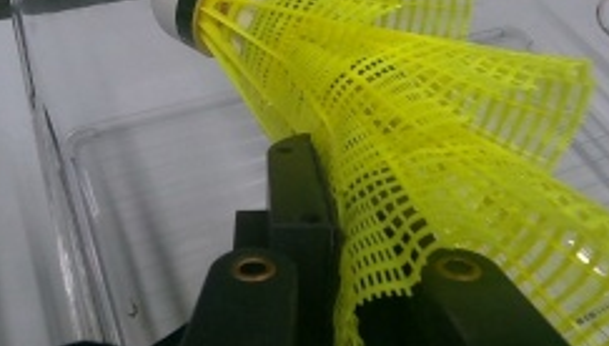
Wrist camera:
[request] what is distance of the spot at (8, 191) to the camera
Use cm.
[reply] 20.7 cm.
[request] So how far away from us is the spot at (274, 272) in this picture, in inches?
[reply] 2.7 in.
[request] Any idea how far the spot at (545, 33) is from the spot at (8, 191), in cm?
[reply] 28.6 cm.
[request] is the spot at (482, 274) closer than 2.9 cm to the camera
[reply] No.
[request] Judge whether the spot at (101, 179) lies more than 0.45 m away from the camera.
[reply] No.
